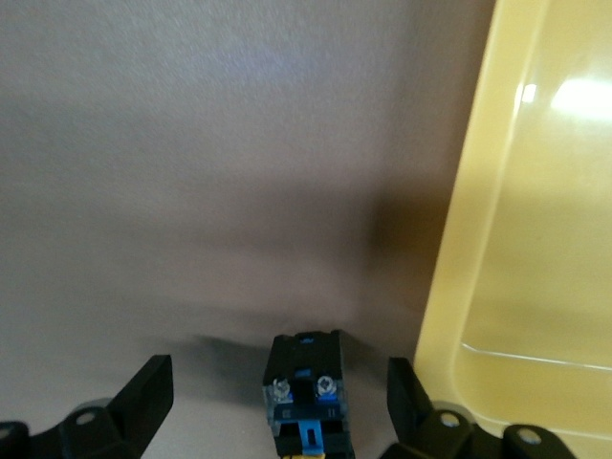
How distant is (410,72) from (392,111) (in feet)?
0.05

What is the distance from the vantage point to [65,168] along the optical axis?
0.492 feet

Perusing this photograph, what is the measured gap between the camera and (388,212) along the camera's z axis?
5.80 inches

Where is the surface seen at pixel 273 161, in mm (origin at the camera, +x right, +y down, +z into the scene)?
(-14, -27, 145)

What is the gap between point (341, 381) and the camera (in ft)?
0.45

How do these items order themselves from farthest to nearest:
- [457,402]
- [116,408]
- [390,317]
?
[390,317]
[457,402]
[116,408]

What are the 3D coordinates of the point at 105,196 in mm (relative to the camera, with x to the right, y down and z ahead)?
(-84, -14, 152)

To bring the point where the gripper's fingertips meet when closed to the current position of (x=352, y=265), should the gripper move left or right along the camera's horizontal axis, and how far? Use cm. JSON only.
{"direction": "right", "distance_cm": 2.9}

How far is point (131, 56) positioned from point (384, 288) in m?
0.13

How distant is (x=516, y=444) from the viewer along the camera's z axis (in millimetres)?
93

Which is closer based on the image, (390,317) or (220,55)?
(220,55)

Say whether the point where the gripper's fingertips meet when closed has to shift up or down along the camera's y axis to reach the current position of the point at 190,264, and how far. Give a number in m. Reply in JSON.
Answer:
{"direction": "up", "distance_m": 0.045}

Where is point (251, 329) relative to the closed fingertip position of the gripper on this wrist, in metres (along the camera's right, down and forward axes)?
(-0.015, -0.016, 0.001)

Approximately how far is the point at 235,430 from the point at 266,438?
0.01m

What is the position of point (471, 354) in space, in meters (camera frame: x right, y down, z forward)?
(0.071, 0.053, 0.159)

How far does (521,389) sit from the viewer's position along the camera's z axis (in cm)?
14.9

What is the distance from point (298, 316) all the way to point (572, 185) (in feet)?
0.40

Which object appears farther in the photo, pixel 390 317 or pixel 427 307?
pixel 390 317

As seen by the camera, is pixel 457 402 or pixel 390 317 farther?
pixel 390 317

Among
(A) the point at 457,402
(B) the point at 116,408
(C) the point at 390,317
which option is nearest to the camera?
(B) the point at 116,408

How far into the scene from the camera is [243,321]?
0.16 m

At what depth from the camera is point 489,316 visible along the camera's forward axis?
156 mm

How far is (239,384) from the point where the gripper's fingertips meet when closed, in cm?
2.7

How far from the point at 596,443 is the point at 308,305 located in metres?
0.12

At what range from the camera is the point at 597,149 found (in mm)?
137

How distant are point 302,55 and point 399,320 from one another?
114 mm

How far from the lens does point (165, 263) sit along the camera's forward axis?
159 millimetres
